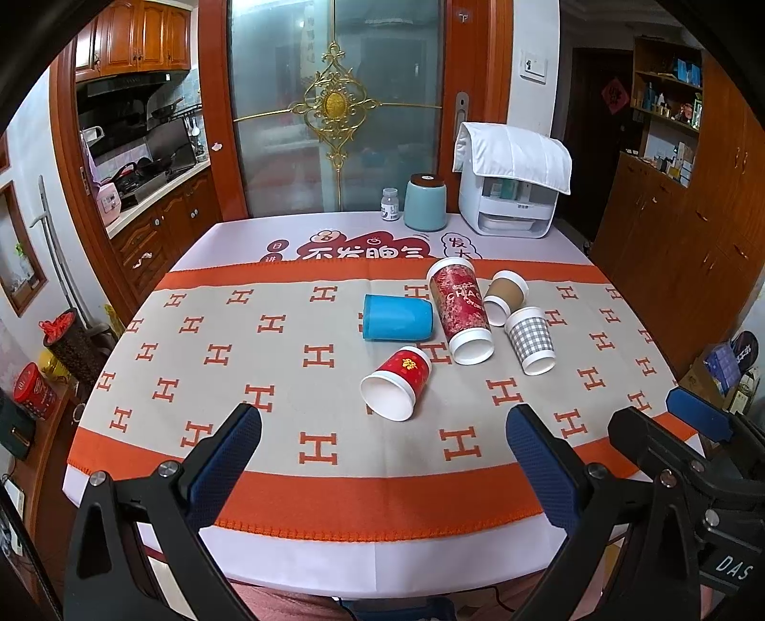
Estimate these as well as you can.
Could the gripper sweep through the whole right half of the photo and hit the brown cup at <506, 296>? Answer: yes
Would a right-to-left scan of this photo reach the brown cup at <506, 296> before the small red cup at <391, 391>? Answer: yes
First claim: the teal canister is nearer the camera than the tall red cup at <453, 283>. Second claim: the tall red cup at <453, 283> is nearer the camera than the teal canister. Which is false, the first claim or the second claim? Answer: the first claim
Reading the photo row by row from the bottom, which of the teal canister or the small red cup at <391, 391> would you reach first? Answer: the small red cup
